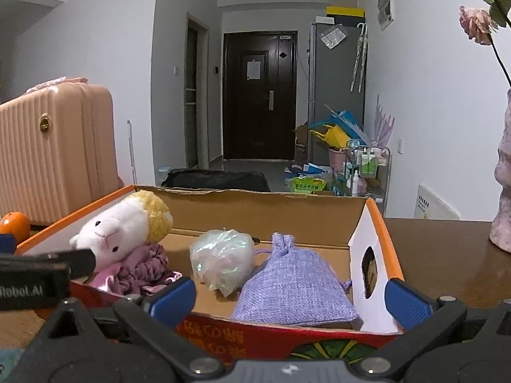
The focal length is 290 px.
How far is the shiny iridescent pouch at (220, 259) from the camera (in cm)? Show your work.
Real span ≈ 5.9 cm
Opposite edges: (202, 283), (242, 232)
Apparent span = √((242 − 202)² + (283 − 232)²) = 65 px
Depth = focal length × real span / apparent span = 290 × 5.9 / 65 = 26.3 cm
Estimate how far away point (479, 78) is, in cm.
74.0
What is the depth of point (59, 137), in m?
0.312
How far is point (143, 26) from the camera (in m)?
2.042
